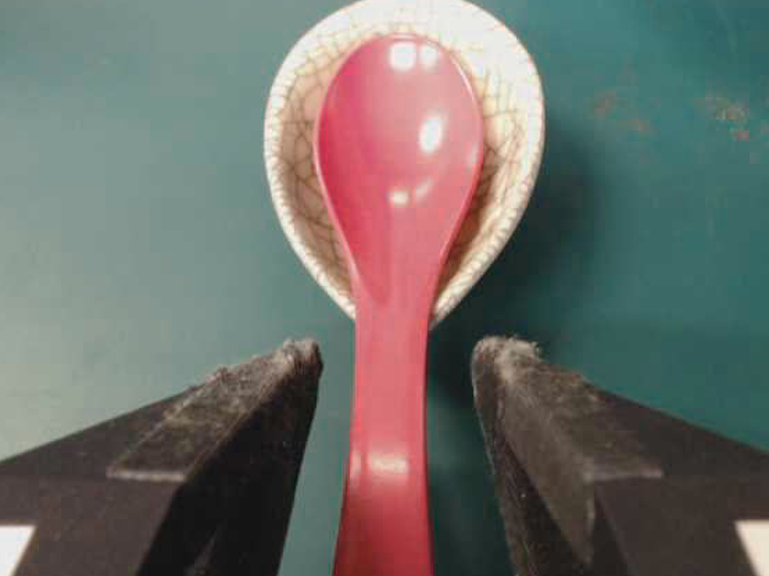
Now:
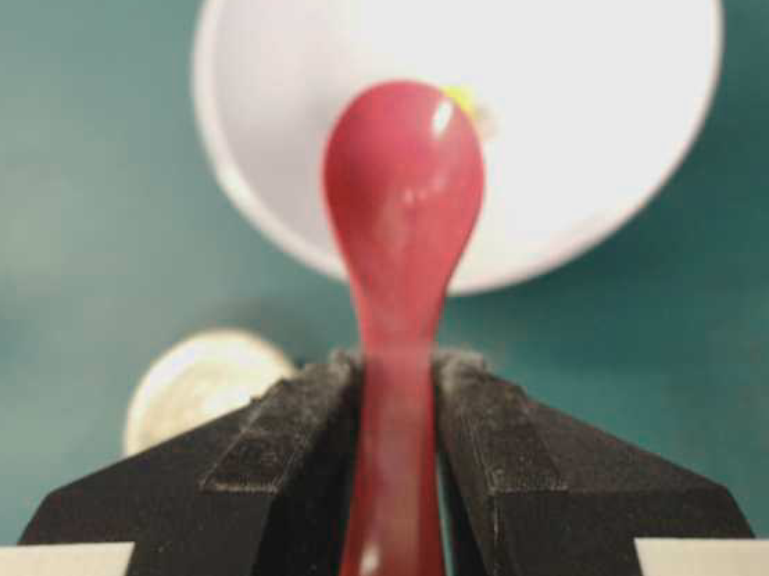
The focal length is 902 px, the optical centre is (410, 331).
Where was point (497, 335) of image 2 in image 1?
[766, 102]
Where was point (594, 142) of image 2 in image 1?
out of view
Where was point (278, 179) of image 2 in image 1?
out of view
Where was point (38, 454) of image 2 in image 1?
[95, 163]
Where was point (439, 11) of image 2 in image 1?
out of view
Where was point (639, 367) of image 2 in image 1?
out of view
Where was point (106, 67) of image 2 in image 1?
out of view
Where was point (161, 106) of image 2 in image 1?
out of view
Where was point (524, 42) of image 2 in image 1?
out of view
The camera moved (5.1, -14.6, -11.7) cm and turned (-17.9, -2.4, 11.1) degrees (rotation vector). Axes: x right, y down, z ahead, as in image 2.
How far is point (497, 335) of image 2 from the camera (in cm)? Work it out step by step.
Match in image 1: (766, 102)
Lens distortion: small
Without the rotation = (766, 102) rotated by (17.9, 2.4, -11.1) degrees = (781, -328)
Shift in y = -328 - 335 = -663 px
Pixels from centre = -328 - 331 = -659 px
Depth = (focal length × move down - pixels from centre × move ahead) / shift = (902 × (-14.6) - (-659) × (-11.7)) / (-663) = (-13169.2 - 7710.3) / (-663) = -20879.5 / (-663) = 31.5 cm
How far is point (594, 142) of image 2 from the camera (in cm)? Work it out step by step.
Match in image 1: out of view, so can't triangulate
Depth ≈ 30.2 cm
